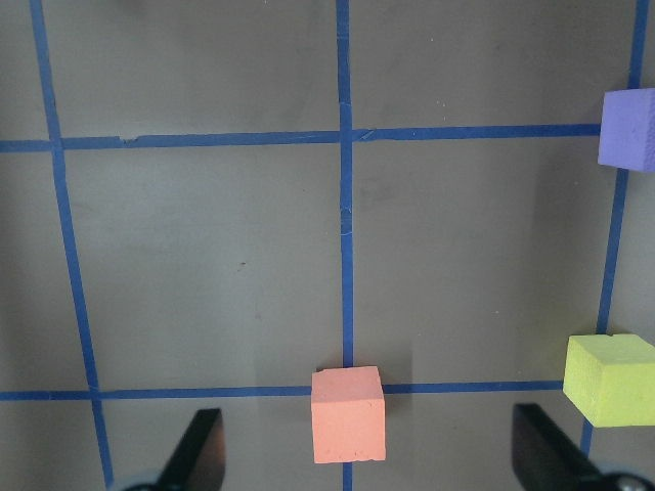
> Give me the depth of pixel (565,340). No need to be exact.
44 cm.
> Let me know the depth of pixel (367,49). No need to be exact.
38 cm.
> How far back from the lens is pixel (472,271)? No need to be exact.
43 cm.
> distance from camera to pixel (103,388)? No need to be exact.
46 cm.
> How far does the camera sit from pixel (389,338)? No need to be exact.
44 cm.
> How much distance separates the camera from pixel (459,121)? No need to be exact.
39 cm.
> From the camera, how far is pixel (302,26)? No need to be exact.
38 cm.
